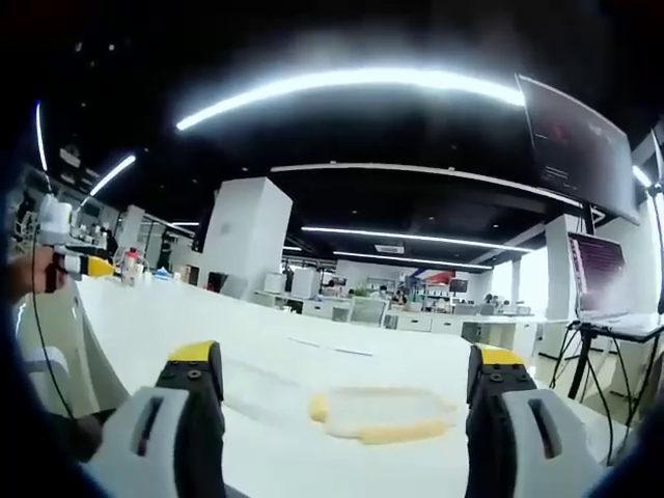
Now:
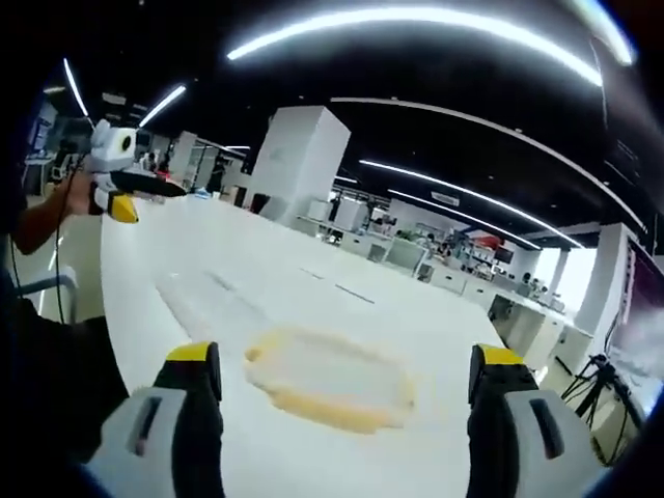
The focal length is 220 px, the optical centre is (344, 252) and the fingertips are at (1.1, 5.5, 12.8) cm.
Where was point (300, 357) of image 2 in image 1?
[354, 407]
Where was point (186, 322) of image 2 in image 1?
[241, 408]
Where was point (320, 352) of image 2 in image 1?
[365, 399]
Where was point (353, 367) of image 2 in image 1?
[398, 402]
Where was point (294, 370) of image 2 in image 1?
[358, 417]
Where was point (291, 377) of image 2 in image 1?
[360, 422]
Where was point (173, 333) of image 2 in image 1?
[234, 420]
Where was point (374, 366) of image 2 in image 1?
[412, 397]
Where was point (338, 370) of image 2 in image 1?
[389, 407]
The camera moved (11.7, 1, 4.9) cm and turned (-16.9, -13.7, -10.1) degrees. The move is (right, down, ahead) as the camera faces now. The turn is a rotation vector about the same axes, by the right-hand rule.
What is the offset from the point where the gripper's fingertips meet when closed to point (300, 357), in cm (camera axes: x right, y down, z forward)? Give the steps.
In image 1: (354, 407)
Lens distortion: large, but it mostly cancels out here
With the camera's turn undone = (354, 407) rotated by (16.9, 13.7, 10.1) degrees = (384, 331)
Shift in x = 384 - 300 = 84 px
Pixels from centre = 384 - 344 = 40 px
Depth = (focal length · move right - pixels from centre · move ahead) / shift = (220 · 11.7 - 40 · 4.9) / 84 = (2574 - 196) / 84 = 2378 / 84 = 28.3 cm
Right of the camera ≈ -6.2 cm
Down from the camera ≈ 15.0 cm
Offset = (right, down, depth) - fingertips = (-6.2, 15.0, 28.3) - (1.1, 5.5, 12.8) = (-7.3, 9.5, 15.5) cm
If I closed now, would that point be between the fingertips? no
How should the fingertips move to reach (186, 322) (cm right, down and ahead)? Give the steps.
In image 1: (241, 408)
Lens distortion: too large to triangulate
Depth by eye ≈ 24.2 cm
Right of the camera ≈ -22.6 cm
Down from the camera ≈ 9.9 cm
Offset = (right, down, depth) - fingertips = (-22.6, 9.9, 24.2) - (1.1, 5.5, 12.8) = (-23.7, 4.4, 11.4) cm
If I closed now, would that point be between the fingertips? no
